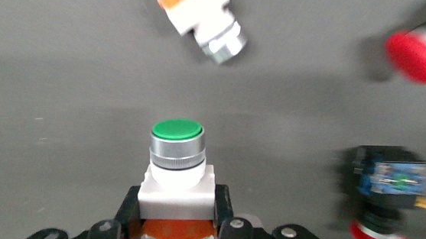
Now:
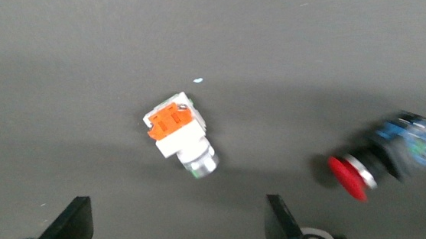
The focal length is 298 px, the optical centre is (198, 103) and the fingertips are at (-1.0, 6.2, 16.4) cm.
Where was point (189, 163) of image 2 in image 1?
[209, 41]
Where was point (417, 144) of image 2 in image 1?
out of view
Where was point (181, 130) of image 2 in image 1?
out of view
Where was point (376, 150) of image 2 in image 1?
out of view
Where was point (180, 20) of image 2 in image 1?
out of view
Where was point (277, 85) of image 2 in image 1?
out of view
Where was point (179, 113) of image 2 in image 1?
out of view
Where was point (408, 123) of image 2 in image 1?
out of view
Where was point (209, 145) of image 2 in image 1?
[234, 20]
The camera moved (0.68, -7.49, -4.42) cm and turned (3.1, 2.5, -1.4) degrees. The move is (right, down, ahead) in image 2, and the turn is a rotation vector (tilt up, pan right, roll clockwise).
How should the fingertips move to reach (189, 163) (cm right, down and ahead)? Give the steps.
In image 1: (209, 41)
Lens distortion: small
Corrected for the turn = (209, 41) rotated by (-3.1, -2.5, 1.4) degrees = (197, 58)
Disparity in y = 58 − 163 = -105 px
Pixels from centre = 58 − 103 = -45 px
Depth = (focal length × move down − pixels from centre × move ahead) / disparity = (298 × (-7.49) − (-45) × (-4.42)) / (-105) = (-2232.02 − 198.9) / (-105) = -2430.92 / (-105) = 23.2 cm
Right of the camera = (x − centre x) × depth / focal length = (189 − 198) × 23.2 / 298 = -0.7 cm
Down from the camera = (y − centre y) × depth / focal length = (163 − 103) × 23.2 / 298 = 4.7 cm
From the fingertips = (right, down, depth) − fingertips = (-0.7, 4.7, 23.2) − (-1.0, 6.2, 16.4) = (0.3, -1.5, 6.8) cm
Would closing now pinch that exact spot? no
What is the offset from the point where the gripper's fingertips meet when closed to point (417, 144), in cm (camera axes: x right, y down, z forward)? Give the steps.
In image 1: out of view, so can't triangulate
Depth ≈ 22.3 cm
Right of the camera ≈ 16.7 cm
Down from the camera ≈ 3.1 cm
From the fingertips = (right, down, depth) − fingertips = (16.7, 3.1, 22.3) − (-1.0, 6.2, 16.4) = (17.7, -3.1, 5.9) cm
Would closing now pinch that exact spot? no
